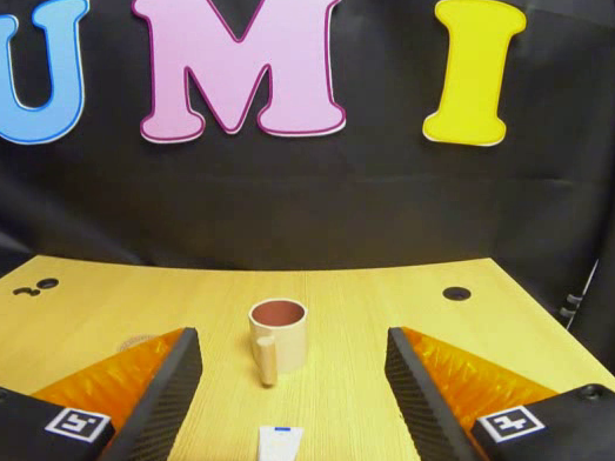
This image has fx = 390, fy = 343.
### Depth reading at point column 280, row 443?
0.375 m.

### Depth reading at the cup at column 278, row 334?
0.475 m.

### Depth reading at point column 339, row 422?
0.412 m.

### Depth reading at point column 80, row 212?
0.721 m.

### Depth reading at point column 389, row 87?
0.607 m.

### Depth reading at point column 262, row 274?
0.815 m.

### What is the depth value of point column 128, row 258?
0.810 m.

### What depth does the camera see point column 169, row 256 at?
0.806 m.

